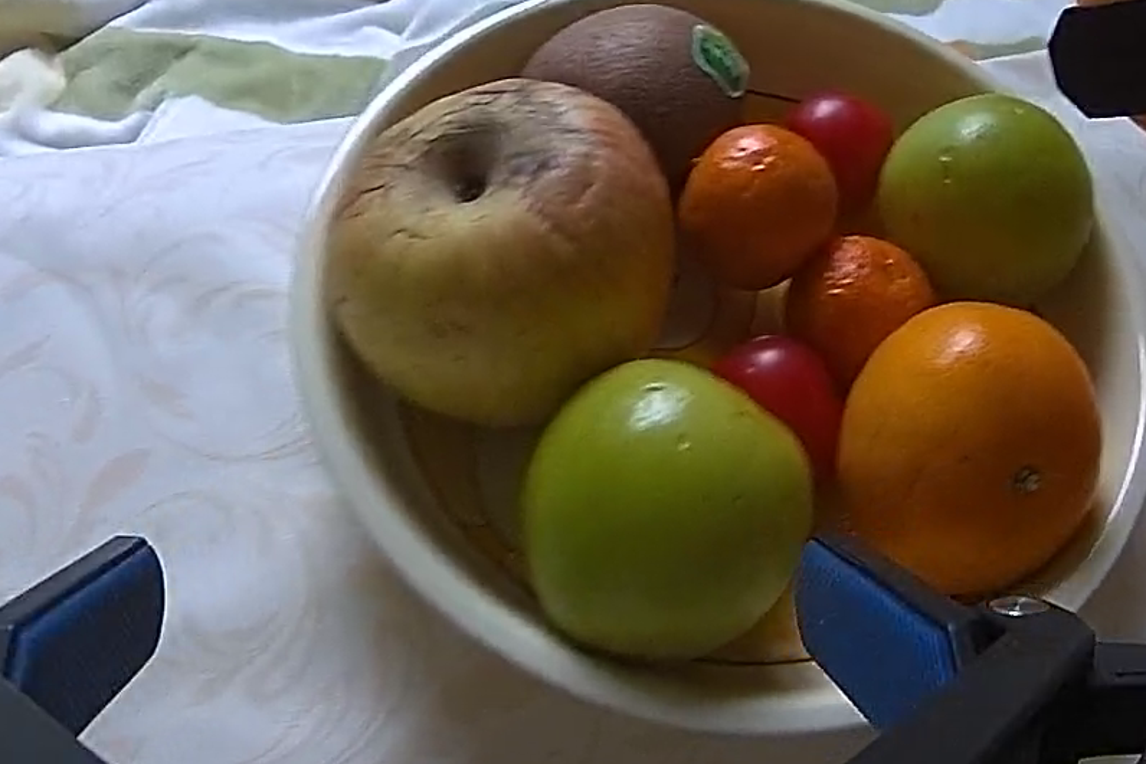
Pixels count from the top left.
Operator: Which direction, as seen by the camera, would carry the top orange at (x=762, y=192) away from the brownish apple rather than toward it: right or left?
Robot: right
Operator: Which direction should the top orange at (x=762, y=192) be nudged, left or right, to bring it sideways toward the brownish apple in the picture?
Robot: left
Operator: If the brownish apple were laid flat and centered on top of the top orange at (x=762, y=192), would it overhang the edges?
Robot: yes
